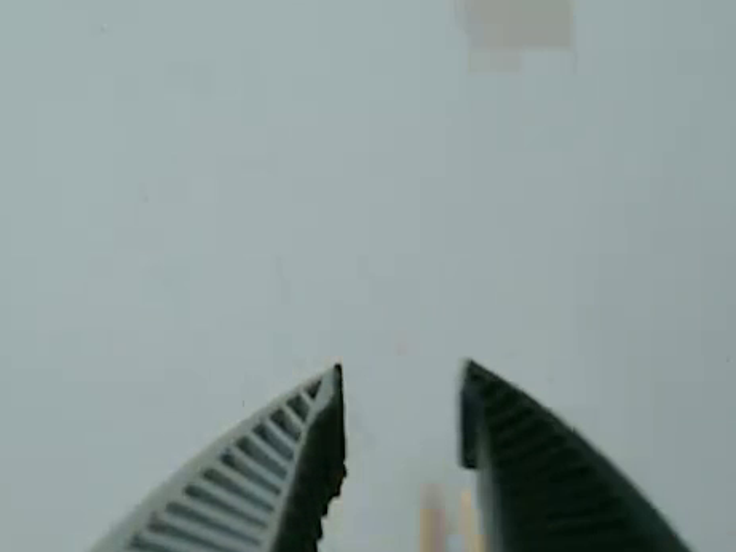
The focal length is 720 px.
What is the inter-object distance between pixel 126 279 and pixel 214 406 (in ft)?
0.240

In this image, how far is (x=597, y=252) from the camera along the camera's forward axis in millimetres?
372

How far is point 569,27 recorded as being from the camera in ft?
1.147

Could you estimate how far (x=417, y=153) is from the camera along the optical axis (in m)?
0.350

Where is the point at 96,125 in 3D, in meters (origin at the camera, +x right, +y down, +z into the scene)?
(-0.119, -0.066, 0.324)

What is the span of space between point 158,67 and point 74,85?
0.118 feet

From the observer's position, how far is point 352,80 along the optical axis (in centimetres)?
33.9

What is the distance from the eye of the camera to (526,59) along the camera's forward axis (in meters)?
0.350

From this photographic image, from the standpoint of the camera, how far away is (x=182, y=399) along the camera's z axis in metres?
0.353

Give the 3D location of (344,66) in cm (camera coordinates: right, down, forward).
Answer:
(-1.1, -9.8, 33.7)

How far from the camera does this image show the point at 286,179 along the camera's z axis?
34.2 centimetres

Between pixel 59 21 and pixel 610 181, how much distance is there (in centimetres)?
26.8

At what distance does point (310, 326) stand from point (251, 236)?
2.06 inches

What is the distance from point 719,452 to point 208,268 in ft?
1.000

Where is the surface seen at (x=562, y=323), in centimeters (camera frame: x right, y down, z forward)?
(10.3, 2.5, 37.7)

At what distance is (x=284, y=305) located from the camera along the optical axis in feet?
1.157

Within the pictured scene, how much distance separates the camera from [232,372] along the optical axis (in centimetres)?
35.4

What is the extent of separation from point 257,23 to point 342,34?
0.038 metres
